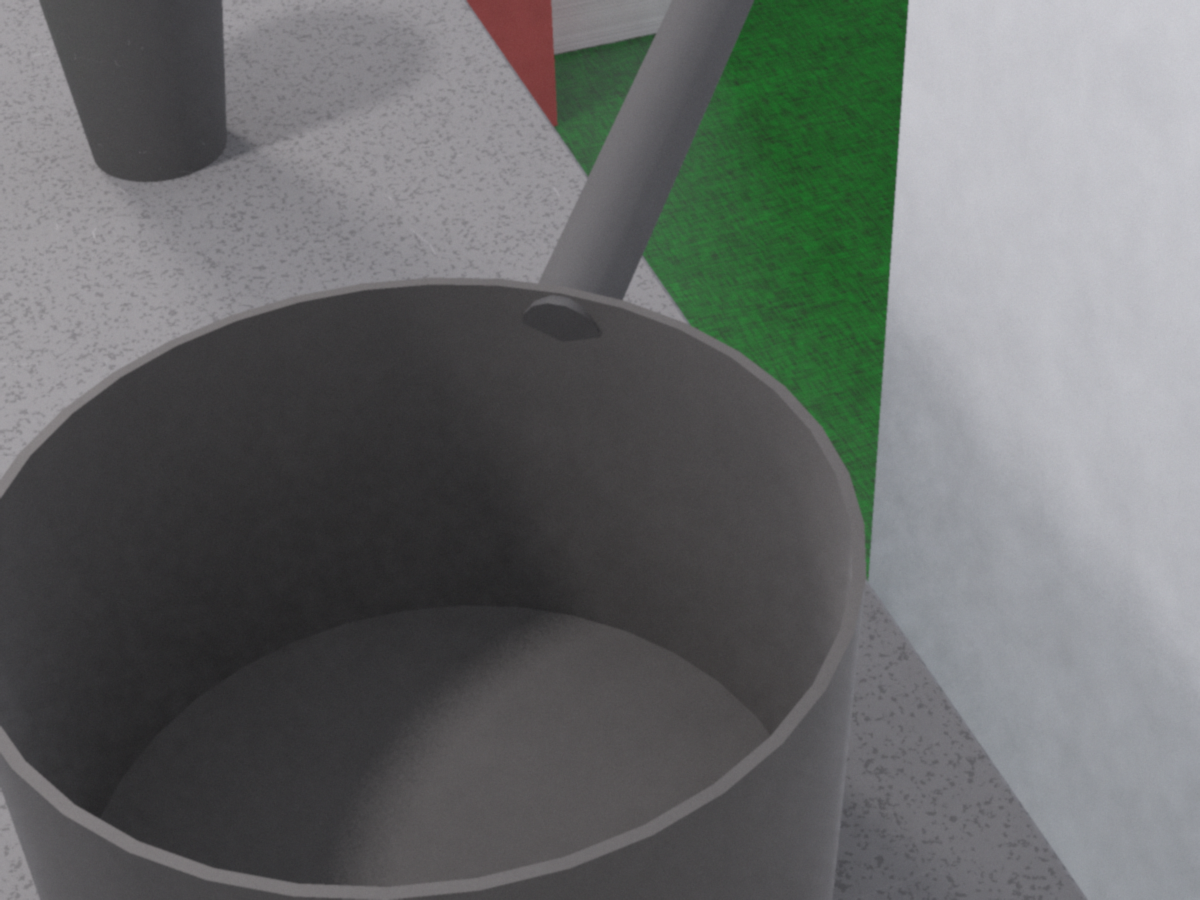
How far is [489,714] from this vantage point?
0.589 meters

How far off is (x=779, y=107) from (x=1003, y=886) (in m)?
1.925

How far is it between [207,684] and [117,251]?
0.231m

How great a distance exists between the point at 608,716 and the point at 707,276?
1.594m

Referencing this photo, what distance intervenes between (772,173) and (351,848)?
5.929 feet

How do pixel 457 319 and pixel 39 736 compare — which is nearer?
pixel 39 736

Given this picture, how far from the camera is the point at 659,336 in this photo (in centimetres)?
54.1

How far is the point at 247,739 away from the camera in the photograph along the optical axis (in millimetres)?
584

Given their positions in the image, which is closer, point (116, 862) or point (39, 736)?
point (116, 862)

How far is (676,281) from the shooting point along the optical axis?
2153mm

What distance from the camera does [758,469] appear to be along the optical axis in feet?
1.756

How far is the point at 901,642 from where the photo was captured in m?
0.611

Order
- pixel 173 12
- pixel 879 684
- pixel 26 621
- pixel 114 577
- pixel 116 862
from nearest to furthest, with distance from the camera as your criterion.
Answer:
pixel 116 862
pixel 26 621
pixel 114 577
pixel 879 684
pixel 173 12

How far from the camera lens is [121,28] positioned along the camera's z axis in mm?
758

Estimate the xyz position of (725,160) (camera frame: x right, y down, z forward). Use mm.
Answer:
(135, -311, 2322)

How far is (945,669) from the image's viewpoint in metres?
1.334

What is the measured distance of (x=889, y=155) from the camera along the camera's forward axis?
232.0cm

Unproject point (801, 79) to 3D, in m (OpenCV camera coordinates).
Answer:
(0.228, -0.420, 2.448)

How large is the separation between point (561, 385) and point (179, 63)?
0.281m

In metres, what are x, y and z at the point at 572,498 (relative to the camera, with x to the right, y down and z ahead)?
(-0.008, 0.013, 0.590)

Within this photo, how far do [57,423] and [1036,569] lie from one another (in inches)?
29.93

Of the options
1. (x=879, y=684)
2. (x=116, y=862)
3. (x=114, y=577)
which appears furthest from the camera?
(x=879, y=684)

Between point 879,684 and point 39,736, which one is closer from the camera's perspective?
point 39,736
